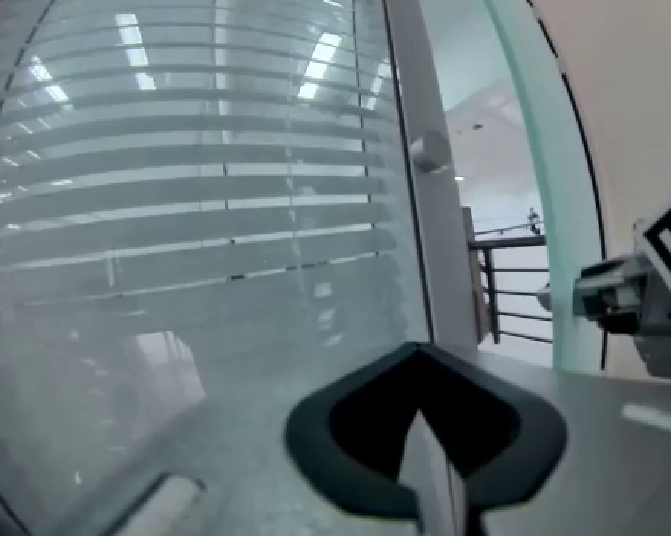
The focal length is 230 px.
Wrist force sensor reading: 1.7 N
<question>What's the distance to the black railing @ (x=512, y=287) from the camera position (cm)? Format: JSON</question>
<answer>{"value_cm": 132.2}</answer>
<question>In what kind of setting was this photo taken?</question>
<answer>Indoors, beside a glass partition</answer>
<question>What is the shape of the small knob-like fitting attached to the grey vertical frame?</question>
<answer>Rounded, roughly cylindrical</answer>
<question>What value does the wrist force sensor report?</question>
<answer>1.7 N</answer>
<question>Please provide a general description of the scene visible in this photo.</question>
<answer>The photo shows a glass panel with horizontal blinds, with bright lights reflected on its surface. To the right, a gap beside the frame reveals a railing and a bright interior space beyond. A dark gripper is visible in the foreground.</answer>
